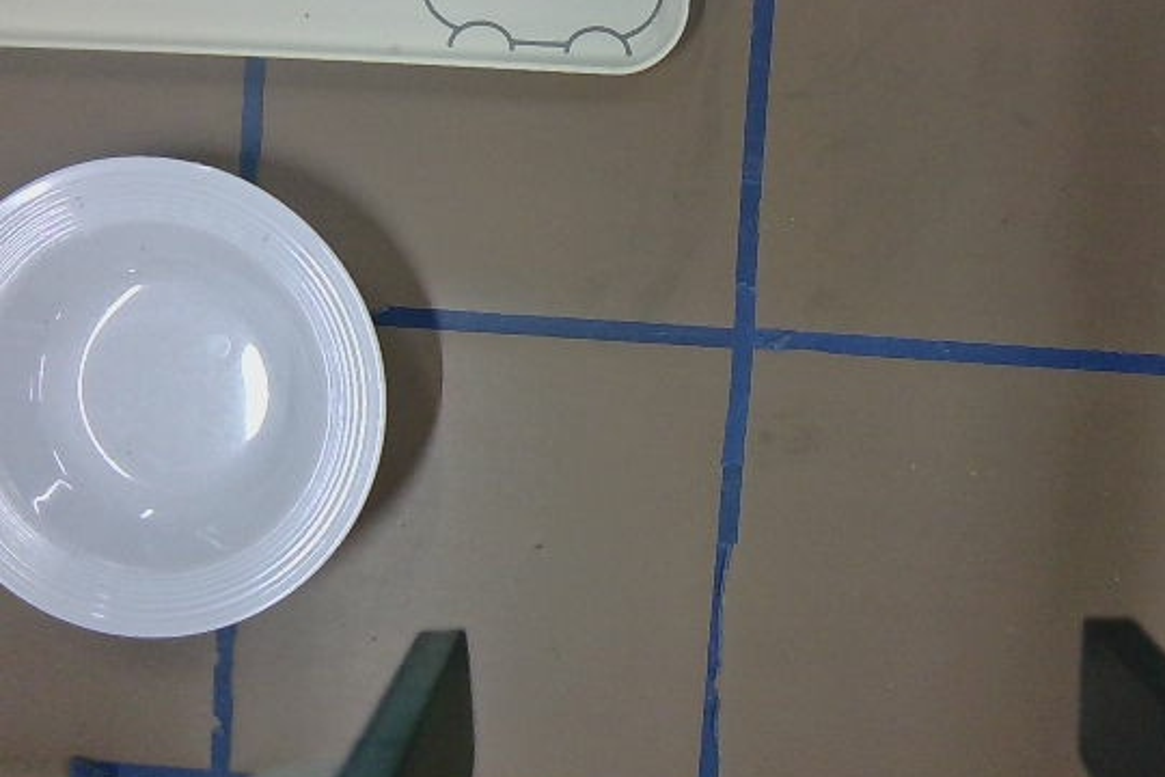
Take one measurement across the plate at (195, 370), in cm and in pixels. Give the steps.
True span: about 21.9 cm
Edge pixels: (192, 165), (192, 633)
Span in the image = 633 - 165 = 468 px
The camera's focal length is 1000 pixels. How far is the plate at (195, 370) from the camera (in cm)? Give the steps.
Depth = focal length * true span / span in the image = 1000 * 21.9 / 468 = 46.8 cm
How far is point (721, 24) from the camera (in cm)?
48.5
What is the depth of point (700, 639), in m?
0.501
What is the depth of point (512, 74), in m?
0.485
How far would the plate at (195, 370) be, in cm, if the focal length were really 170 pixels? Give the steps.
Depth = focal length * true span / span in the image = 170 * 21.9 / 468 = 8.0 cm
